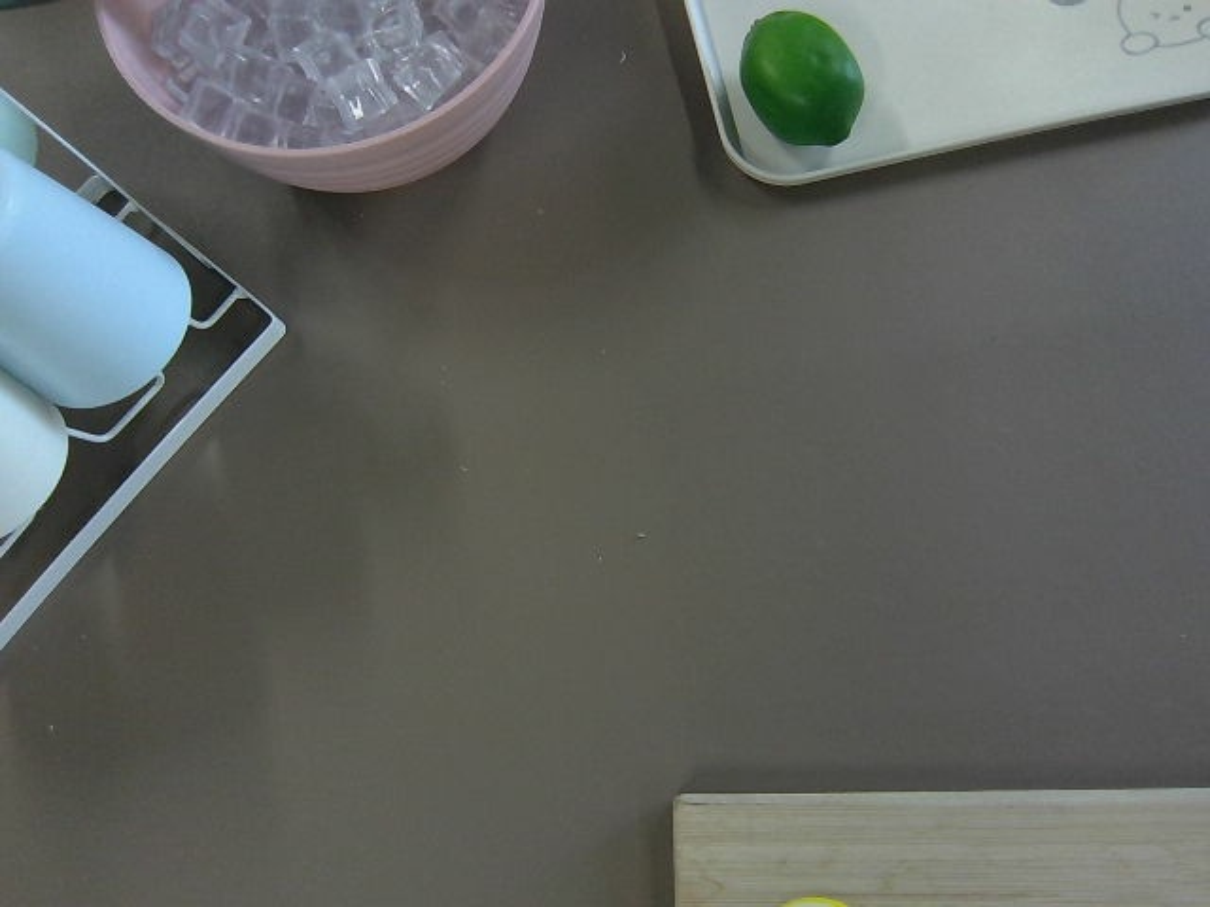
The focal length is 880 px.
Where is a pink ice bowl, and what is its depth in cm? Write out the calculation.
Location: (322, 87)
Edges: (137, 96), (515, 96)
Span in the image = 515 - 137 = 378 px
Actual span ≈ 15.4 cm
Depth = focal length * actual span / span in the image = 880 * 15.4 / 378 = 35.9 cm
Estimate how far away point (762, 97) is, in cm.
41.5
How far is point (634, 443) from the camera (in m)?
0.42
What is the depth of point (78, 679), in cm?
40.2
